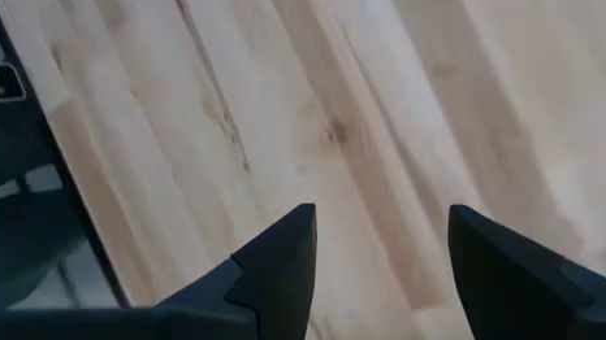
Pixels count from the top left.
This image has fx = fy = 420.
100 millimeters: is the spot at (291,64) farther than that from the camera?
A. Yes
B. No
A.
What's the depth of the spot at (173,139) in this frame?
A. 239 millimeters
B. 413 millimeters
B.
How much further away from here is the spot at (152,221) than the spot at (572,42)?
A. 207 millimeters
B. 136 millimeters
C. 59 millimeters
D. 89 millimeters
A.
